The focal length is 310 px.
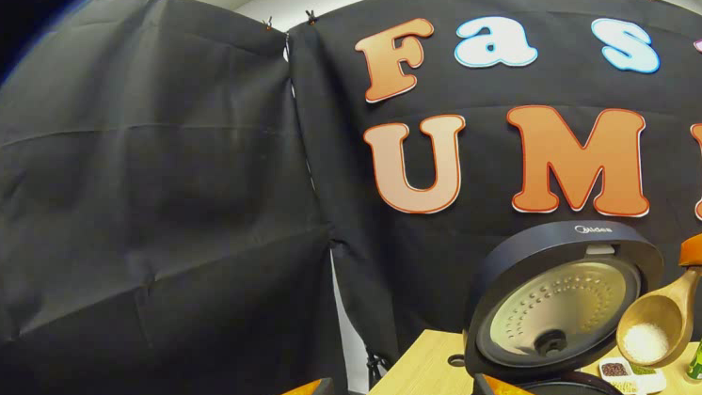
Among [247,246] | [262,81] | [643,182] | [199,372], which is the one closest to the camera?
[643,182]

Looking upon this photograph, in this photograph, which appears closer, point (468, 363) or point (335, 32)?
point (468, 363)

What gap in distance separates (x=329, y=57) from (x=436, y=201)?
0.775 m

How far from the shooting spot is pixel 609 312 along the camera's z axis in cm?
23.1

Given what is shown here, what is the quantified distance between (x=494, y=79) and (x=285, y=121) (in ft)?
2.344

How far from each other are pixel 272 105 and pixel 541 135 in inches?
33.91

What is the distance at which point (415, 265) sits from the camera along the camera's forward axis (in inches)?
36.43

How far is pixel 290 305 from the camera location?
2.936 ft

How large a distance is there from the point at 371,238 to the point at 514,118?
0.672 m

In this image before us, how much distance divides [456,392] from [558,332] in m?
0.342

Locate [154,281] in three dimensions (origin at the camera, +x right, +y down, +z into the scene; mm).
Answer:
(-436, 176, 533)

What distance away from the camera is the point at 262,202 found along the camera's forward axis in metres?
0.886

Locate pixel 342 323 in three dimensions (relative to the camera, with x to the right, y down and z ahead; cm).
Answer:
(-5.0, 59.6, 115.7)

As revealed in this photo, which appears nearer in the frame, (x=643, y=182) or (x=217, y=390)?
(x=643, y=182)

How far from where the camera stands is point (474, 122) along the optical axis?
755 mm

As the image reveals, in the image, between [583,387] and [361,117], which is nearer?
[583,387]

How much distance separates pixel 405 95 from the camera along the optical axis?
890 millimetres

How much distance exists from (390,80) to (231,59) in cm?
54.1

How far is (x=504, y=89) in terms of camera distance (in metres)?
0.693

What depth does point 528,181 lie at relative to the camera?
2.179 ft

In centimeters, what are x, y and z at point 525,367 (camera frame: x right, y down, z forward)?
(22.4, 24.3, 28.0)

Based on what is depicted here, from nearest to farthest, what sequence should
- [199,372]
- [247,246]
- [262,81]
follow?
1. [199,372]
2. [247,246]
3. [262,81]

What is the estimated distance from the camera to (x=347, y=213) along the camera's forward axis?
1.089 metres
